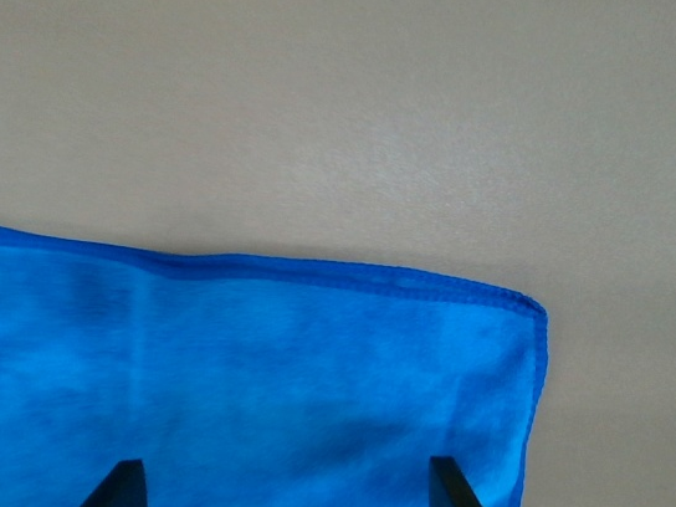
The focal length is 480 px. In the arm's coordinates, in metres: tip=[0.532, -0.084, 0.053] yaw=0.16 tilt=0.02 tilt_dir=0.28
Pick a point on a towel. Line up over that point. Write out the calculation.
Towel: pixel (285, 393)
Where the gripper would land: (293, 412)
Error right in the image ≈ -0.003 m
Error up in the image ≈ 0.010 m
Image right, in the arm's axes = (cos(yaw), sin(yaw)) = (cos(0.16), sin(0.16)) = (0.987, 0.159)
Image up, in the arm's axes = (-sin(yaw), cos(yaw)) = (-0.159, 0.987)
Move = error right × image right + error up × image up = -0.003 × (0.987, 0.159) + 0.010 × (-0.159, 0.987) = (-0.005, 0.009) m
Target = tip + move = (0.532, -0.084) + (-0.005, 0.009) = (0.527, -0.075) m
Distance to move = √((-0.005)² + 0.009²) = 0.010 m
Lined up to begin with (within 0.02 m)? 0.010 < 0.02, so yes
